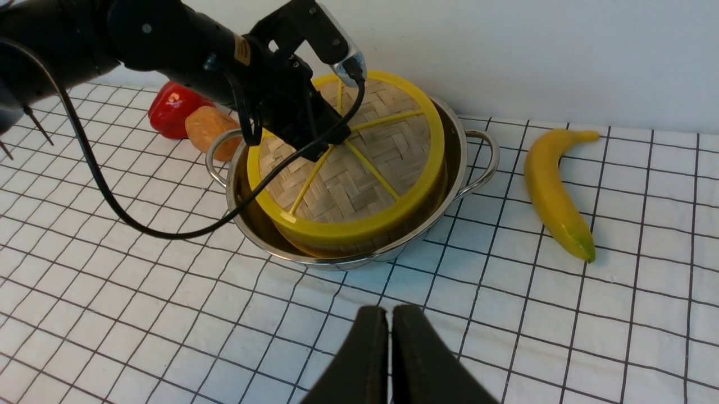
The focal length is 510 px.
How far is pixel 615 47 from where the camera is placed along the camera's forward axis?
0.547 m

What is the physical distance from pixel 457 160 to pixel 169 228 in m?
0.394

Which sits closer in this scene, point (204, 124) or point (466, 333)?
point (466, 333)

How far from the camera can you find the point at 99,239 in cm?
70.5

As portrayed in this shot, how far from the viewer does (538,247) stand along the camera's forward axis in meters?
0.550

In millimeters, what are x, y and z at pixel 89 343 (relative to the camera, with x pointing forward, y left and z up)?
(604, 331, -156)

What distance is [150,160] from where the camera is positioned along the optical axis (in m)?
0.781

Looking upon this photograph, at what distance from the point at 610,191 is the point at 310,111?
1.133 ft

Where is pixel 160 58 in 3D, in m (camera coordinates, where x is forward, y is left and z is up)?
(0.365, 0.149, 0.109)

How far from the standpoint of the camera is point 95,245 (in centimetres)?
69.9

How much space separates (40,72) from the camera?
320 millimetres

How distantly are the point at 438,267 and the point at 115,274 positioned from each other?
416 millimetres

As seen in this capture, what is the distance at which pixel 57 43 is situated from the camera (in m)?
0.323

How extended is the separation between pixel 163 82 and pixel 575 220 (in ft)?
2.291

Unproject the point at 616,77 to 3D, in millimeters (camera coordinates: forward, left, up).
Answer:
(575, -276, 151)

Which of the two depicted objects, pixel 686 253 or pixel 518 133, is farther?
pixel 518 133

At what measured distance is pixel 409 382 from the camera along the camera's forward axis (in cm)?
8.8

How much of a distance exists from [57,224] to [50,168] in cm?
13.7

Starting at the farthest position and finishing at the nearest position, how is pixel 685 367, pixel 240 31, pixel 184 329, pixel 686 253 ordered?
pixel 240 31 → pixel 184 329 → pixel 686 253 → pixel 685 367

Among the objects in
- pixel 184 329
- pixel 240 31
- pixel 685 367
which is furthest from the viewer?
pixel 240 31

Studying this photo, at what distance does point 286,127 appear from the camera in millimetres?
494

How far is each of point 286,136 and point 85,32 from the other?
20.5 centimetres

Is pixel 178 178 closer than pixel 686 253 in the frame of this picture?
No
